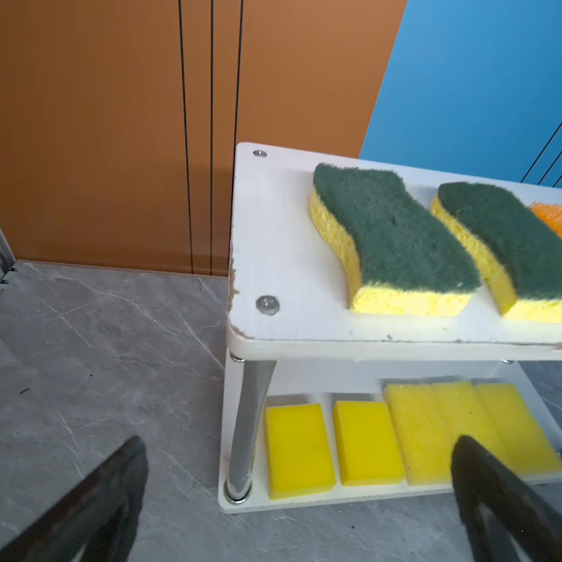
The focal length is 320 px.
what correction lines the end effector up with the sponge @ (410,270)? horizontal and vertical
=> 5.7 centimeters to the right, 1.8 centimeters up
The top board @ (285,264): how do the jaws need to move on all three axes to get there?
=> 0.7 centimeters to the left, 1.2 centimeters up, 10.3 centimeters forward
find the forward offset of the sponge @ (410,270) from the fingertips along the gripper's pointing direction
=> ~8.2 centimeters
